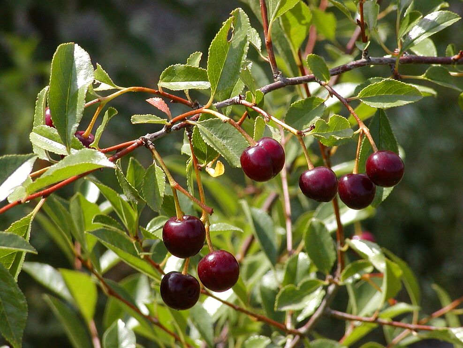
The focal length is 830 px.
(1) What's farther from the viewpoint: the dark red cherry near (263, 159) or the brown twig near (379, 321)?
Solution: the brown twig
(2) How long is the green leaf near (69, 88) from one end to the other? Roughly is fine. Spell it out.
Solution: forty-two millimetres
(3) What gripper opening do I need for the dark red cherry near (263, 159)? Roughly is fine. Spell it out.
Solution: seventeen millimetres
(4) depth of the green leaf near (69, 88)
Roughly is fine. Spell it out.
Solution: three hundred twenty-nine millimetres
